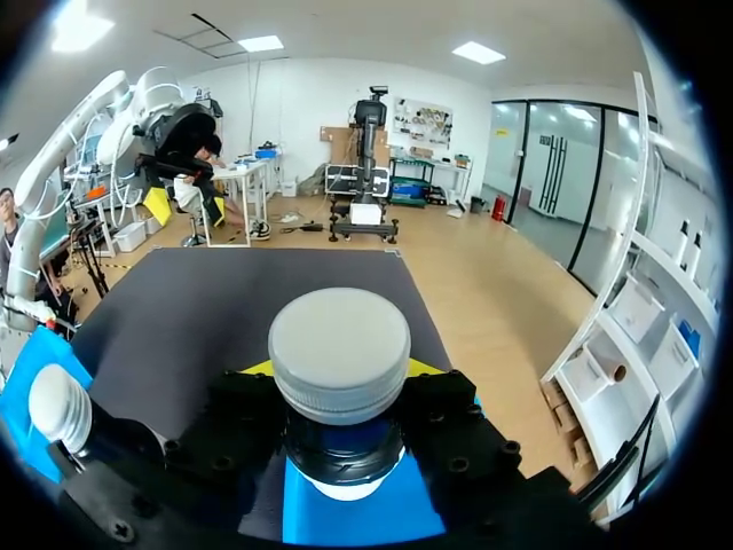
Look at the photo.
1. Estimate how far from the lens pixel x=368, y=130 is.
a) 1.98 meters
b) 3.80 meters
a
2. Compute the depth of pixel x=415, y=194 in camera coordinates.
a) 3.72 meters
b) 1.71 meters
a
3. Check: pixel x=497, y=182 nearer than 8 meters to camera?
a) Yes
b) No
a
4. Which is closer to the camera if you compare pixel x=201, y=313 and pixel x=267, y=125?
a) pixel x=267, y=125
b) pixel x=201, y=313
b
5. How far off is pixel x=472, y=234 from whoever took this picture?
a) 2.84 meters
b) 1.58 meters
a
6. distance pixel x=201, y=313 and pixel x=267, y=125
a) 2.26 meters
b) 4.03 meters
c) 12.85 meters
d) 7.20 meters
b
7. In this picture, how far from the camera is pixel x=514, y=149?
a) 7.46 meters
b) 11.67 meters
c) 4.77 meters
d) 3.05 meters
d
